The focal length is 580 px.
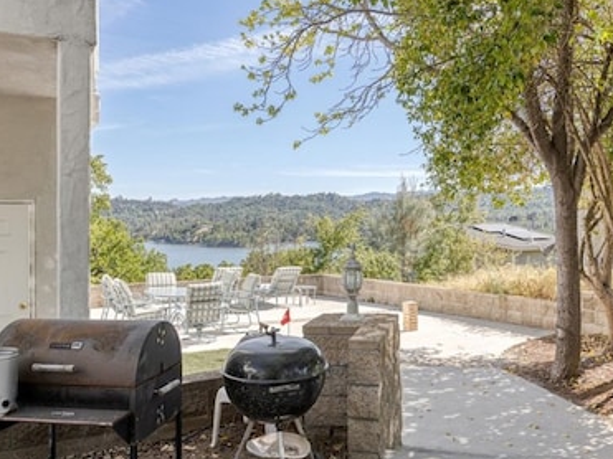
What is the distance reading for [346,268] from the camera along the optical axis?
490 cm

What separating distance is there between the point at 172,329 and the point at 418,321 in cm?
923

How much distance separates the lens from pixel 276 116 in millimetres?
7512

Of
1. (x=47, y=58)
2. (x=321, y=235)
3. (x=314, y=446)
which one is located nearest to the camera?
(x=314, y=446)

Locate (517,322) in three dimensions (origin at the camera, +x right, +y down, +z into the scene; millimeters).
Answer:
(4237, 1869, 11376)

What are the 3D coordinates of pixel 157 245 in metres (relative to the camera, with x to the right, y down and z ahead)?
(-5.08, 0.55, 20.61)

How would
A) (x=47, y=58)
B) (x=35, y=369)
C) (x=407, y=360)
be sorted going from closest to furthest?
(x=35, y=369) → (x=47, y=58) → (x=407, y=360)

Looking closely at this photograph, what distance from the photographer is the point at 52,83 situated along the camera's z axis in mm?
5973

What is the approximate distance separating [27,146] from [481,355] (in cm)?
680

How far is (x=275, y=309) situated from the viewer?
1382 centimetres

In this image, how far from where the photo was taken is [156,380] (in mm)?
3171

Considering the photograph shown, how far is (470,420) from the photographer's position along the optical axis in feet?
18.8

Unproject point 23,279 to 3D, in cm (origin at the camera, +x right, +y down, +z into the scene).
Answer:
(-298, 54, 647)

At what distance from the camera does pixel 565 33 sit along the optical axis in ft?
18.4

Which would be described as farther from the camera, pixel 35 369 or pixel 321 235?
pixel 321 235

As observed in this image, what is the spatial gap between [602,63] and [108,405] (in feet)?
19.2

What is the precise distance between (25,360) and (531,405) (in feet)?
16.7

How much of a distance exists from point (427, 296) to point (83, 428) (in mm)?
10158

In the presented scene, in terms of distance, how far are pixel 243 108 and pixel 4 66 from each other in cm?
277

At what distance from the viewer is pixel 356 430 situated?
3.89 m

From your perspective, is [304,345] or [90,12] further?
[90,12]

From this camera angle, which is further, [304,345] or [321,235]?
[321,235]

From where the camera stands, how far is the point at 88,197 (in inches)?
182
